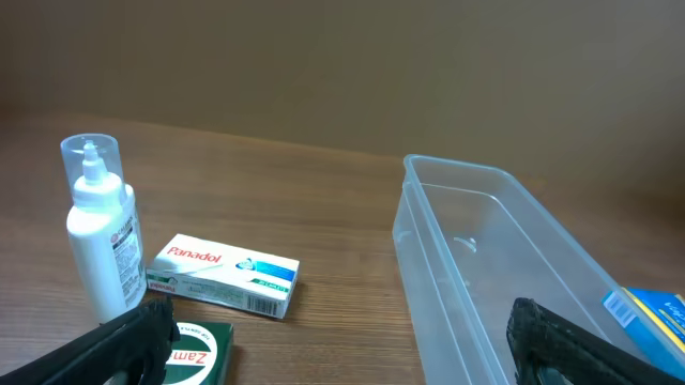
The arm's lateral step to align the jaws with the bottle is 0.15 m to the left.
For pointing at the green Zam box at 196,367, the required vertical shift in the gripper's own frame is down.
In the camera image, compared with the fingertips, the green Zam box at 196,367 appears lower.
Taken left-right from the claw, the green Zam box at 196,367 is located 0.09 m to the left.
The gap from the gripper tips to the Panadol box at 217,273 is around 0.22 m.
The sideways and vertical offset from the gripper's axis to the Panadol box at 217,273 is 0.10 m to the left and 0.11 m down.
